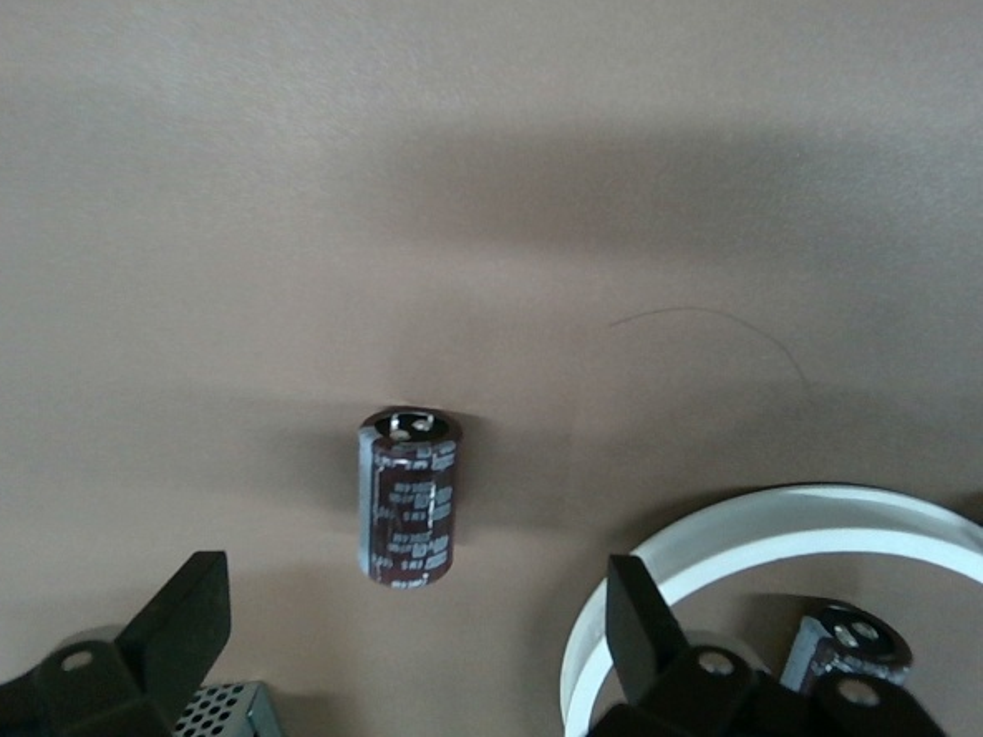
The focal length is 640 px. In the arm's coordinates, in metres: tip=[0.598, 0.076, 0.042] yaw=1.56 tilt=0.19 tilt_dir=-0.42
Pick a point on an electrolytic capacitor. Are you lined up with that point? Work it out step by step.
Electrolytic capacitor: pixel (406, 497)
Going straight down, the gripper lands at: (427, 544)
Gap right in the image ≈ -0.005 m
Gap up in the image ≈ 0.015 m
Image right, in the arm's axes = (cos(yaw), sin(yaw)) = (cos(1.56), sin(1.56)) = (0.011, 1.000)
Image up, in the arm's axes = (-sin(yaw), cos(yaw)) = (-1.000, 0.011)
Move = gap right × image right + gap up × image up = -0.005 × (0.011, 1.000) + 0.015 × (-1.000, 0.011) = (-0.015, -0.005) m
Goal = tip + move = (0.598, 0.076) + (-0.015, -0.005) = (0.583, 0.071) m
Length of the move = √((-0.015)² + (-0.005)²) = 0.016 m
Lined up (within 0.02 m)? 0.016 < 0.02, so yes
